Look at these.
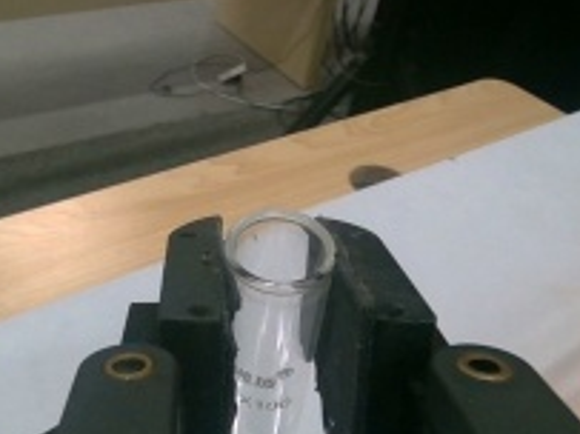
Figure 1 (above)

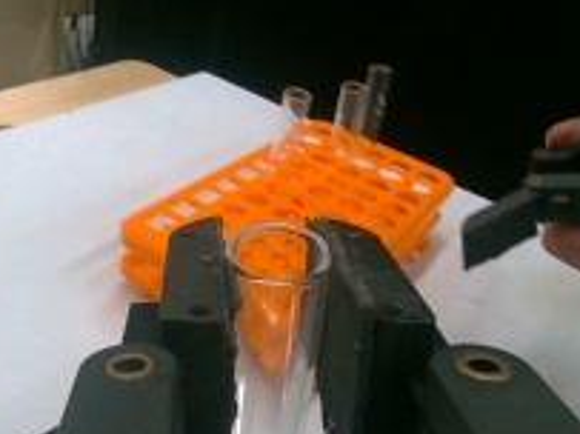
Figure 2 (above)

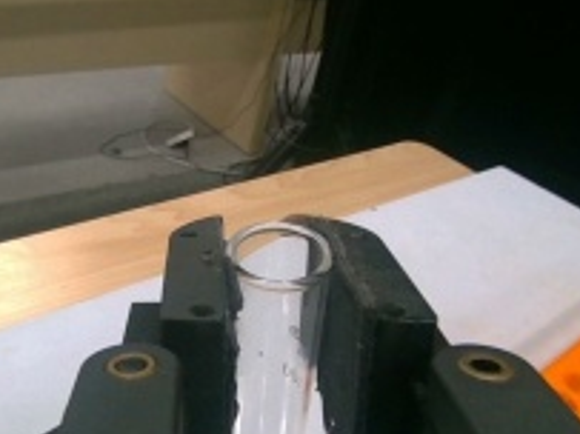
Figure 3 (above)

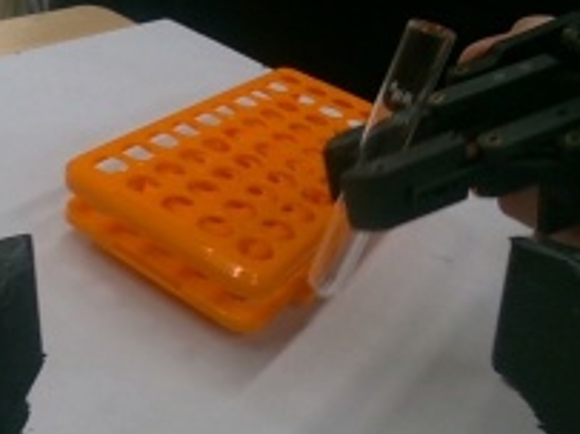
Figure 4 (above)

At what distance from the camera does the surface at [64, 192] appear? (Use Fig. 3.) ~6 ft
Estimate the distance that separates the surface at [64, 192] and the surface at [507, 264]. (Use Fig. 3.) ~5 ft
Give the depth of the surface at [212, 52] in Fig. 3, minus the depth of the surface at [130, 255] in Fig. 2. 5 ft
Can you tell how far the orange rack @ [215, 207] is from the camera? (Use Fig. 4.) ~1 ft
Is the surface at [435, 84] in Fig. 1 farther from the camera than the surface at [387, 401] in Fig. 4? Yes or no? Yes
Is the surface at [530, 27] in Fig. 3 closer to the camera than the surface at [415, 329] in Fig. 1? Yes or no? No
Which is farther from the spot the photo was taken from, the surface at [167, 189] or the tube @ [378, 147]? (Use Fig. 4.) The surface at [167, 189]
